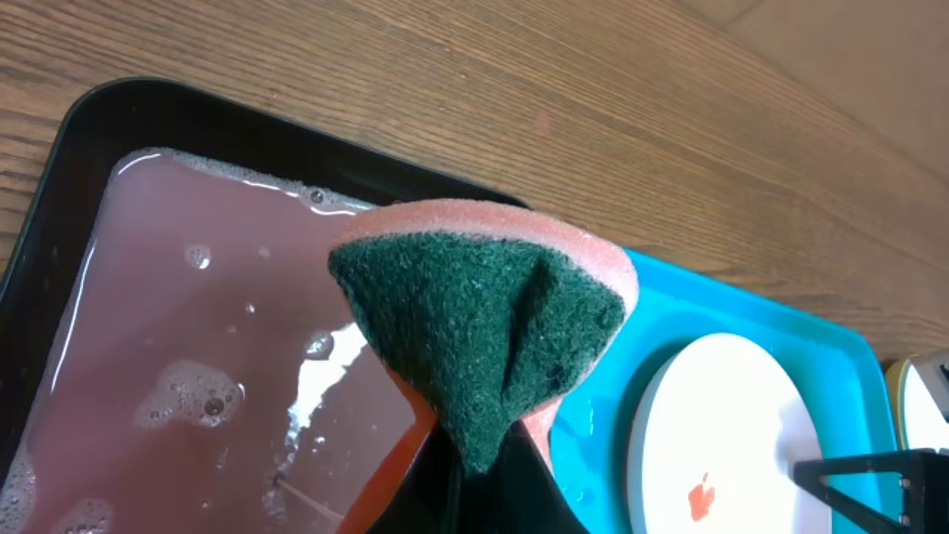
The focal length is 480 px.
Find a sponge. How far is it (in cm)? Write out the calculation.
Position in the image: (493, 295)
Edge pixels: (424, 201), (567, 391)
Size in the image = sqrt((567 - 424)^2 + (391 - 201)^2) = 238 px
Real size ≈ 4.0 cm
Depth = focal length * real size / size in the image = 480 * 4.0 / 238 = 8.1 cm
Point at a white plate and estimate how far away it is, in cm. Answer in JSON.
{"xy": [722, 427], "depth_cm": 32.1}
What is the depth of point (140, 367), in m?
0.169
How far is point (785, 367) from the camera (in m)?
0.389
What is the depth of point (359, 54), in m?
0.251
